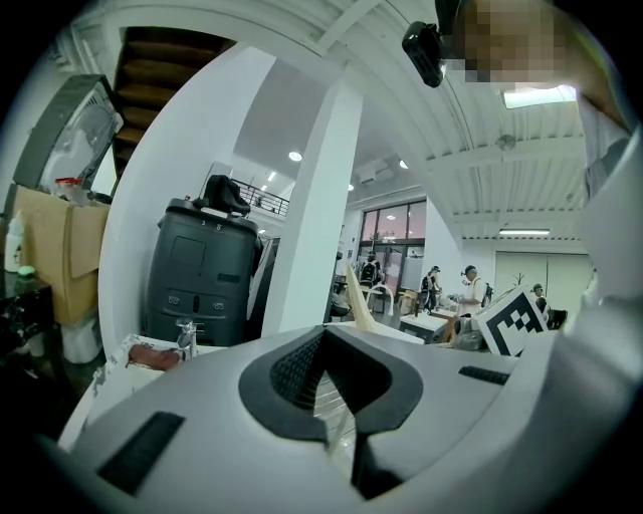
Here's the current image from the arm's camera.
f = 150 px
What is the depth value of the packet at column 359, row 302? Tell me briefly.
0.2 meters, roughly.
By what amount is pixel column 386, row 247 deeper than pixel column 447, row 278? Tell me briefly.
My estimate is 2.2 meters.
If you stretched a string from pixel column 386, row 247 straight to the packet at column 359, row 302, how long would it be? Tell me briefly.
The distance is about 6.7 meters.
